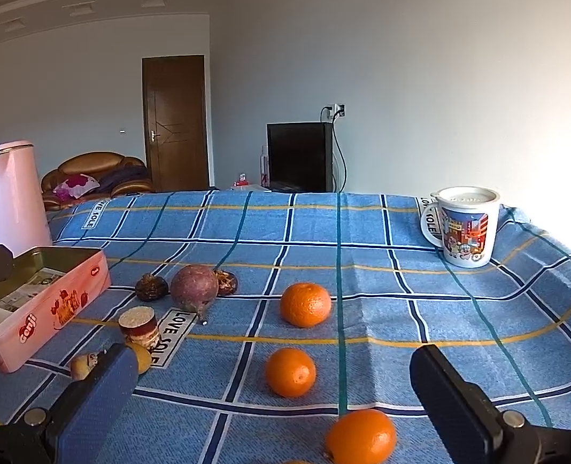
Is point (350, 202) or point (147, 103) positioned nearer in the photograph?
point (350, 202)

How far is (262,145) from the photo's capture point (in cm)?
288.7

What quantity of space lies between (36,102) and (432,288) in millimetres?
4715

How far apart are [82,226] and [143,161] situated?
3974 mm

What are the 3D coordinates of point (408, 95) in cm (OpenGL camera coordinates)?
(56.1, 62.6, -133.2)

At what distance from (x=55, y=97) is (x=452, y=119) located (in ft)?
14.407

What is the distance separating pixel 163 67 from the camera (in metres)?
3.911

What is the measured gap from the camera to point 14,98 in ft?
9.607

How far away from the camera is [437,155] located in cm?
125.9

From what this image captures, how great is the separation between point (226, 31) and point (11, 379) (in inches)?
162.37

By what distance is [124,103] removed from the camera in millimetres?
3758

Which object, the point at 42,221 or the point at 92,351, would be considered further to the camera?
the point at 42,221

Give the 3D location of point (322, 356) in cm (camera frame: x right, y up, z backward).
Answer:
(3.0, -10.0, -25.1)

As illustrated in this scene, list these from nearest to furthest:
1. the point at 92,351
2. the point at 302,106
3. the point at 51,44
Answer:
the point at 92,351 < the point at 302,106 < the point at 51,44

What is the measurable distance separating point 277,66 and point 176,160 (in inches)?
96.93

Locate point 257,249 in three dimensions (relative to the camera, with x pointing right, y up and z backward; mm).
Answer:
(-40, -26, -476)

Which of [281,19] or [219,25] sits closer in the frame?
[281,19]

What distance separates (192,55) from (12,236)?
175.84 inches

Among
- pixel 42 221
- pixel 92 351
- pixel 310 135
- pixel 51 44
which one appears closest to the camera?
pixel 92 351

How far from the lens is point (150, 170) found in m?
4.217

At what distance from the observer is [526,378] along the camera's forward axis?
196 mm

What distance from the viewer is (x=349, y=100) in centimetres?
172.4

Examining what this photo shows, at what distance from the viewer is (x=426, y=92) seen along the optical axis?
123.2 centimetres
